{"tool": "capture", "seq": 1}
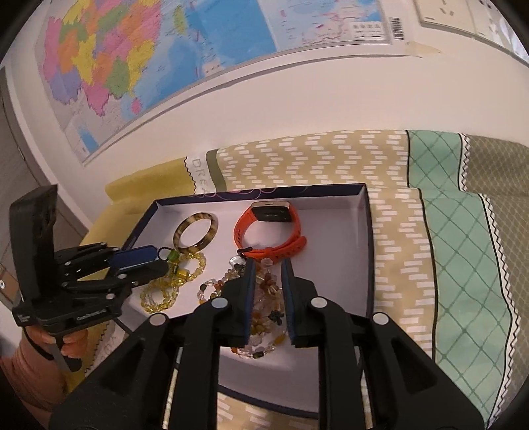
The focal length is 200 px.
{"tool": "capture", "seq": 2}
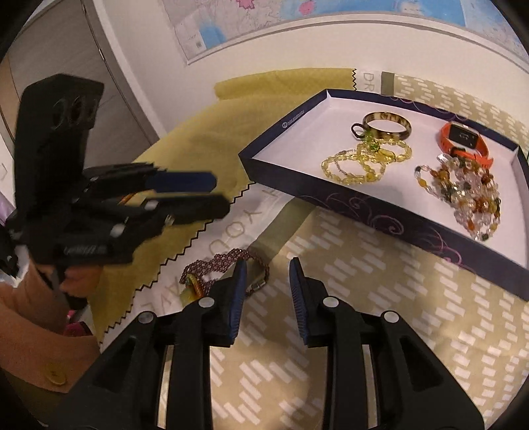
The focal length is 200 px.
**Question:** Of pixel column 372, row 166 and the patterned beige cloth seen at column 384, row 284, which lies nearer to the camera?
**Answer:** the patterned beige cloth seen at column 384, row 284

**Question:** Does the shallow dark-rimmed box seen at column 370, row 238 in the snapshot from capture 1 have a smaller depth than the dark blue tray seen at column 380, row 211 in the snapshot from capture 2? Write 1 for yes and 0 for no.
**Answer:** 0

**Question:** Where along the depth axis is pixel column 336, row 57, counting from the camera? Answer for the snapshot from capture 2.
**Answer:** 276 mm

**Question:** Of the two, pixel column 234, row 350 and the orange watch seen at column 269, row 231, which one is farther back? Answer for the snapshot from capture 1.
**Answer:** the orange watch seen at column 269, row 231

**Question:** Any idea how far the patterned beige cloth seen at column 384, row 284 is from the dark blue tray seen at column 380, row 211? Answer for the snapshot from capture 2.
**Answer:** 46 mm

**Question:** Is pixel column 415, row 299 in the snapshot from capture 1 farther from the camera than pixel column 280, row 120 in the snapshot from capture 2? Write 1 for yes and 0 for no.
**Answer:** 0

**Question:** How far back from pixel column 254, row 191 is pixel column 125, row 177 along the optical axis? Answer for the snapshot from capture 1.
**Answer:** 224 mm

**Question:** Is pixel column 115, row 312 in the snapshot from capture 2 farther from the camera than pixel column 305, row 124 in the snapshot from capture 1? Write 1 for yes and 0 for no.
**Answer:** 0

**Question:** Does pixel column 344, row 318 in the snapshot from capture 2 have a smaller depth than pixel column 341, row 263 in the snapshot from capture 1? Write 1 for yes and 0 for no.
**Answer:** 1

